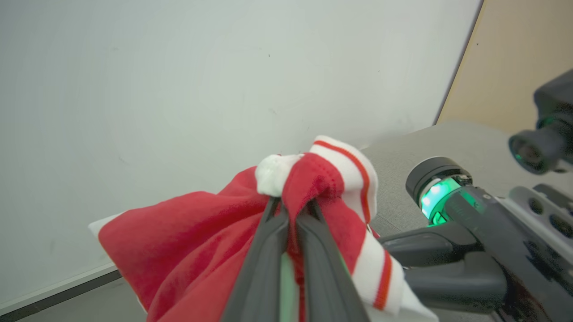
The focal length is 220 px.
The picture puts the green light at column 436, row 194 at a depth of 0.162 meters.
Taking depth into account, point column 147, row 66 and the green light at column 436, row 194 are 0.571 meters apart.
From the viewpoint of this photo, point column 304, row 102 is 0.772 meters away.
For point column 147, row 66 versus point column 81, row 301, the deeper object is point column 81, row 301.
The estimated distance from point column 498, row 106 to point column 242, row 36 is 1.617 meters.
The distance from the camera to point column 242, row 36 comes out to 0.553 meters.
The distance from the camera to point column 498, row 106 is 1.296 meters.
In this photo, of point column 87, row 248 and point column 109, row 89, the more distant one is point column 87, row 248.
